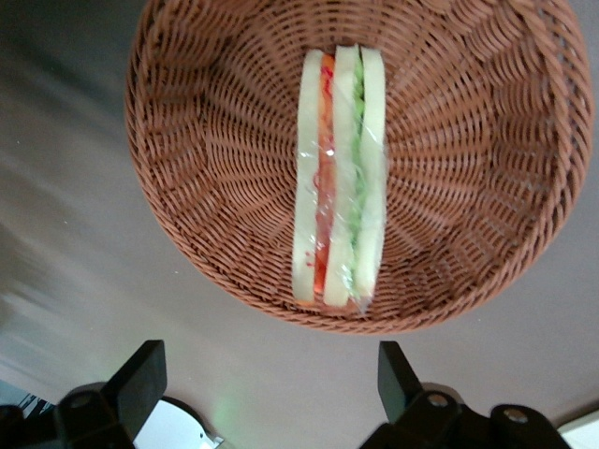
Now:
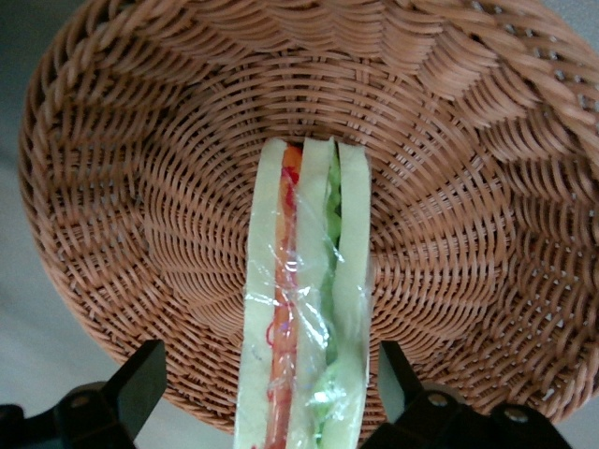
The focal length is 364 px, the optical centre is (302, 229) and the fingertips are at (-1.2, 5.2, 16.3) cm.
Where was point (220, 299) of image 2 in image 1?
[264, 203]
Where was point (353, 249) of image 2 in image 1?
[374, 119]
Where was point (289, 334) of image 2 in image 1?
[329, 182]
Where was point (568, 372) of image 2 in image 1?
[533, 221]
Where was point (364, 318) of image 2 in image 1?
[382, 167]
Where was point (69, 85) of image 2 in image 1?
[173, 9]
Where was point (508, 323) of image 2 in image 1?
[493, 199]
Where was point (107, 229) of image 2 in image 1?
[179, 141]
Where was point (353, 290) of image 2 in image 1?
[374, 145]
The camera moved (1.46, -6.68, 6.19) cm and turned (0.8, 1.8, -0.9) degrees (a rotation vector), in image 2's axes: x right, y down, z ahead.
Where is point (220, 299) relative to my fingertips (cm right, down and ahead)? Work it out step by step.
Same point in image 1: (264, 203)
Lens distortion: small
Corrected for the turn = (264, 203) rotated by (-0.8, -1.8, 0.9) degrees = (253, 207)
Disparity in y = 207 − 299 = -92 px
Pixels from centre = 207 − 229 = -22 px
Depth = (focal length × move down − pixels from centre × move ahead) ÷ disparity = (364 × (-6.68) − (-22) × 6.19) ÷ (-92) = (-2431.52 − (-136.18)) ÷ (-92) = -2295.34 ÷ (-92) = 24.9 cm
Right of the camera = (x − centre x) × depth ÷ focal length = (220 − 302) × 24.9 ÷ 364 = -5.6 cm
Down from the camera = (y − centre y) × depth ÷ focal length = (299 − 229) × 24.9 ÷ 364 = 4.8 cm
Offset = (right, down, depth) − fingertips = (-5.6, 4.8, 24.9) − (-1.2, 5.2, 16.3) = (-4.4, -0.4, 8.6) cm
Between the fingers? no
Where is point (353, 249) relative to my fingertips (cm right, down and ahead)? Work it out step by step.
Same point in image 1: (374, 119)
Lens distortion: small
Corrected for the turn = (374, 119) rotated by (-0.8, -1.8, 0.9) degrees = (364, 126)
Disparity in y = 126 − 249 = -123 px
Pixels from centre = 126 − 229 = -103 px
Depth = (focal length × move down − pixels from centre × move ahead) ÷ disparity = (364 × (-6.68) − (-103) × 6.19) ÷ (-123) = (-2431.52 − (-637.57)) ÷ (-123) = -1793.95 ÷ (-123) = 14.6 cm
Right of the camera = (x − centre x) × depth ÷ focal length = (353 − 302) × 14.6 ÷ 364 = 2.0 cm
Down from the camera = (y − centre y) × depth ÷ focal length = (249 − 229) × 14.6 ÷ 364 = 0.8 cm
Offset = (right, down, depth) − fingertips = (2.0, 0.8, 14.6) − (-1.2, 5.2, 16.3) = (3.2, -4.4, -1.7) cm
Between the fingers? no
